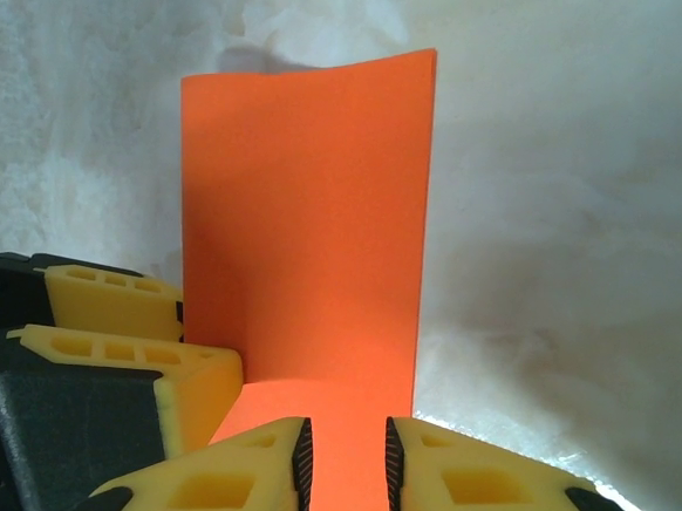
pixel (482, 155) vs pixel (470, 479) closest: pixel (470, 479)
range to pixel (367, 152) (cm): 12.6
closer to viewer the sheet at (312, 213) vs pixel (648, 244): pixel (648, 244)
range to pixel (176, 465) (cm): 7.0
Euclidean the sheet at (312, 213)–pixel (470, 479) (cm): 8.9
